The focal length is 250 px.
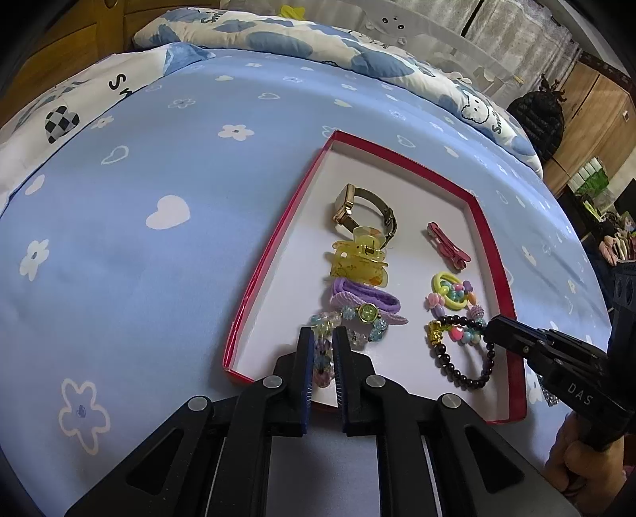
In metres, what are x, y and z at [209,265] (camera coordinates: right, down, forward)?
(-0.074, -0.004, 0.149)

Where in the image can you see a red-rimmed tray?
(278, 255)

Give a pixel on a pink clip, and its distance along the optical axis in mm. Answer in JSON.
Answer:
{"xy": [447, 247], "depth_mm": 220}

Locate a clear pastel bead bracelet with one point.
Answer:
(350, 322)

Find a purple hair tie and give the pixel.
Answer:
(366, 298)

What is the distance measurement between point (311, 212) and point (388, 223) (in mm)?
72

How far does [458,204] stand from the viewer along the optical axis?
293 millimetres

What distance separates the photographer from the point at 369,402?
0.07 meters

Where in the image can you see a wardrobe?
(588, 115)

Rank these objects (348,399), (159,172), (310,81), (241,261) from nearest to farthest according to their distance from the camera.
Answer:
(348,399) → (241,261) → (159,172) → (310,81)

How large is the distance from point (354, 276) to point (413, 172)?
20.1cm

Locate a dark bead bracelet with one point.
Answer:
(457, 358)

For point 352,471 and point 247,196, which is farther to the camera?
point 247,196

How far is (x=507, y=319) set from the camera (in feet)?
0.49

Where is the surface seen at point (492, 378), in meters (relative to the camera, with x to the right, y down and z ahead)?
(0.146, 0.091, 0.158)

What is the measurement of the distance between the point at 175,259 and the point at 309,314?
9.7 cm

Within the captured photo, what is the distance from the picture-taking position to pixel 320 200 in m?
0.22

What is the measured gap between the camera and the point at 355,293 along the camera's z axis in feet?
0.51

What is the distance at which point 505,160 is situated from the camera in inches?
25.64

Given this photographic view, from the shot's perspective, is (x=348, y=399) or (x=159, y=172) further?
(x=159, y=172)

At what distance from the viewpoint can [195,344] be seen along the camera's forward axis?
119 millimetres

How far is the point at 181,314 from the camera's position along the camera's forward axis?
125 mm

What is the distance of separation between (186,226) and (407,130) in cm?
43.9
